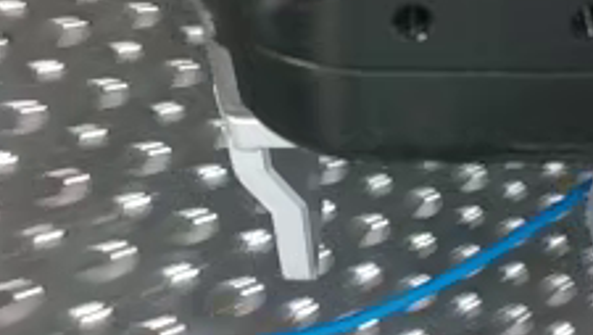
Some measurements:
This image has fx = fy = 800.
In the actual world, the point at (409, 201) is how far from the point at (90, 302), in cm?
8.5
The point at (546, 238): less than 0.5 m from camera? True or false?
True
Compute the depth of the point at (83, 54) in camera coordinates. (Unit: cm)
20.5
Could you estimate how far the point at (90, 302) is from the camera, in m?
0.168
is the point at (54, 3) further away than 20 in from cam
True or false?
False
